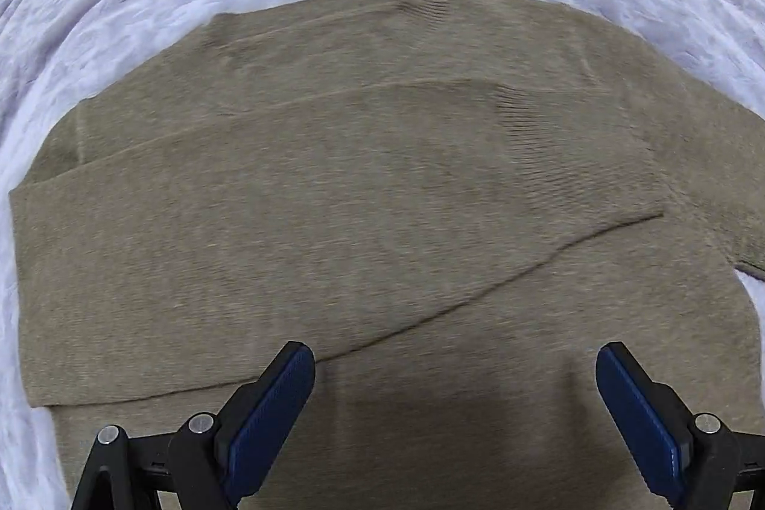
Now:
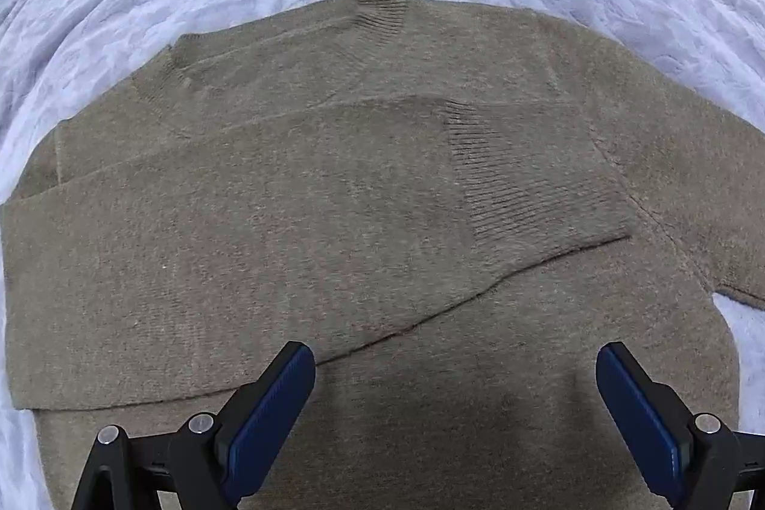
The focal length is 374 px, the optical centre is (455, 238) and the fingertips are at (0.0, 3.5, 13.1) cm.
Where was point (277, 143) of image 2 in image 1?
[333, 120]
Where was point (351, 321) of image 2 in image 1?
[424, 291]
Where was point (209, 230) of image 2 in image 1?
[263, 206]
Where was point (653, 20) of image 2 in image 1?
[672, 18]
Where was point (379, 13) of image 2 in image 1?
[424, 0]
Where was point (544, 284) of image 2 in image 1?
[593, 256]
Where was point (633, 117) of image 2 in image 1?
[660, 107]
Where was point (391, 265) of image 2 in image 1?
[460, 237]
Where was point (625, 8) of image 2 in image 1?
[646, 6]
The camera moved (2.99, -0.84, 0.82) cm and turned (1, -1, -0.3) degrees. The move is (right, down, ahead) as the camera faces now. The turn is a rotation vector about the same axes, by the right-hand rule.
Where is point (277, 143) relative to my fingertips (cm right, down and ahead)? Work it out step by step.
In image 1: (333, 120)
Lens distortion: too large to triangulate
Estimated depth ≈ 16.1 cm
Right of the camera ≈ -8.6 cm
Down from the camera ≈ -4.6 cm
Offset = (right, down, depth) - fingertips = (-8.6, -4.6, 16.1) - (0.0, 3.5, 13.1) = (-8.6, -8.1, 3.0) cm
Between the fingers? no
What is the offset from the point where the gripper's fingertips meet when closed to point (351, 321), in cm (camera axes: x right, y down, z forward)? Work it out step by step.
In image 1: (424, 291)
Lens distortion: small
Corrected for the turn = (424, 291) rotated by (-1, 1, 0.3) degrees = (430, 297)
Parallax in x = 430 - 351 = 79 px
Pixels from centre = 430 - 455 = -25 px
Depth = (focal length × move right - pixels from centre × move ahead) / parallax = (374 × 2.99 - (-25) × 0.82) / 79 = (1118.26 - (-20.5)) / 79 = 1138.76 / 79 = 14.4 cm
Right of the camera ≈ -4.2 cm
Down from the camera ≈ 3.3 cm
Offset = (right, down, depth) - fingertips = (-4.2, 3.3, 14.4) - (0.0, 3.5, 13.1) = (-4.2, -0.2, 1.3) cm
Between the fingers? maybe
